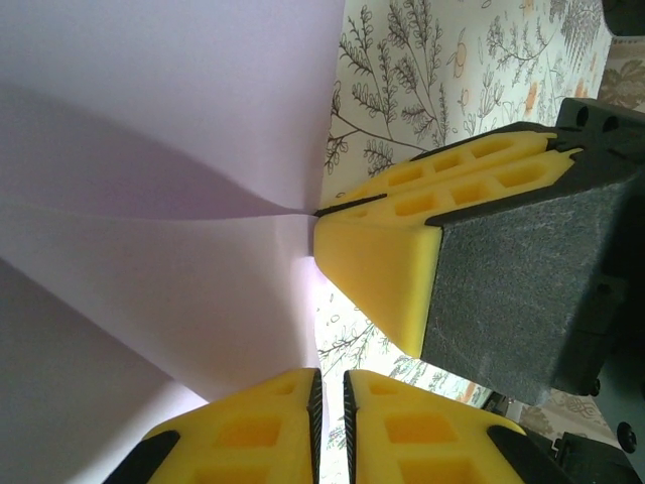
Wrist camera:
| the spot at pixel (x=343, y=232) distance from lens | 99mm. |
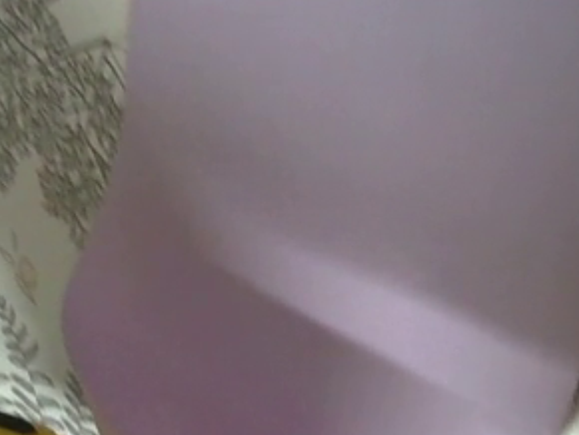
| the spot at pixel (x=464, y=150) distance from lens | 111mm. |
